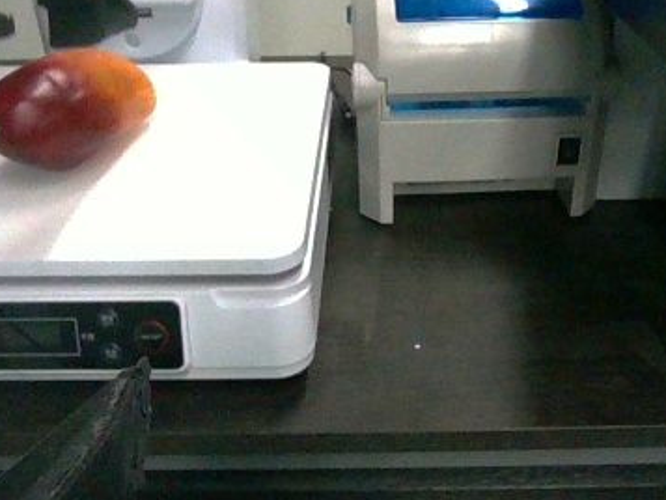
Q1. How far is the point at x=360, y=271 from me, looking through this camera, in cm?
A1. 50.7

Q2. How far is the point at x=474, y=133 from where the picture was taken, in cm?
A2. 50.7

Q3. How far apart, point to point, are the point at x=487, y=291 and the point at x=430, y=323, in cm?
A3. 5.2

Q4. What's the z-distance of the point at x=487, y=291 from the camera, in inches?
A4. 19.0

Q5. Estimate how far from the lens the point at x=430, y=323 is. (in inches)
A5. 17.9

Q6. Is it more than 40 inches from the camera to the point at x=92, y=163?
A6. No

